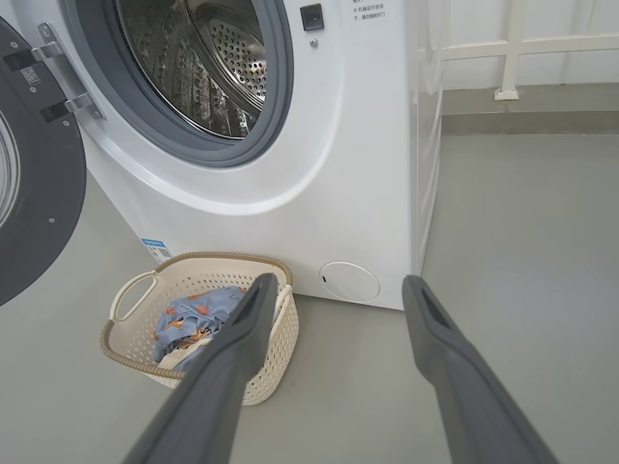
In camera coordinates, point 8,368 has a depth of 66.6 cm.
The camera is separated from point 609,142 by 76.3 cm.
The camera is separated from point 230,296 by 55.1 cm.
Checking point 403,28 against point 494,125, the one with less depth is point 403,28.
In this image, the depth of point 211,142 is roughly 48.7 cm.
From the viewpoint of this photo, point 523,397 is 38.0 cm away.
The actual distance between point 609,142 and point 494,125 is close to 29.1 cm.
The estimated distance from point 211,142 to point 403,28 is 32.3 cm.
